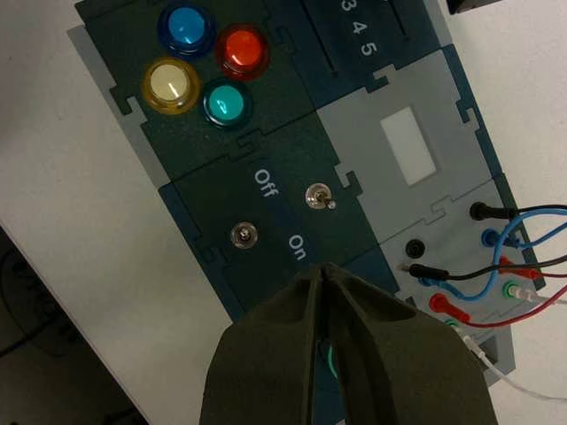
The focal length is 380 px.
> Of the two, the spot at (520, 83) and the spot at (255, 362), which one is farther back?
the spot at (520, 83)
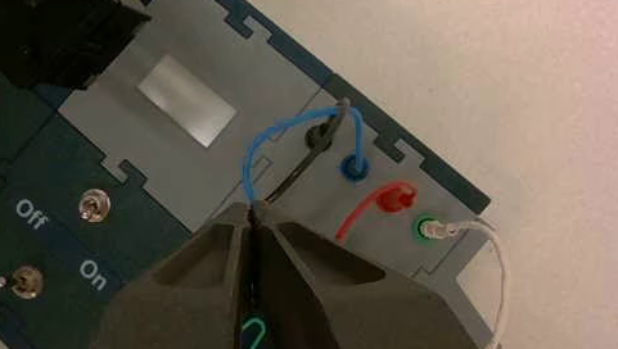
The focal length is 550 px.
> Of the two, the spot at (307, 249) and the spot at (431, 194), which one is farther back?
the spot at (431, 194)
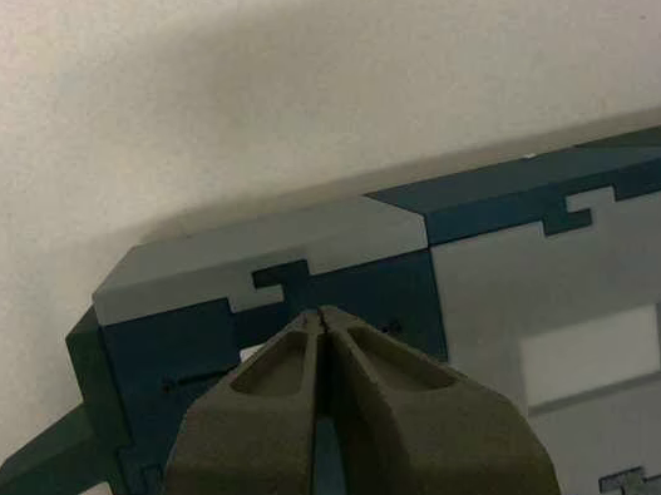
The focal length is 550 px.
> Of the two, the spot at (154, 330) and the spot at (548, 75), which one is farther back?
the spot at (548, 75)
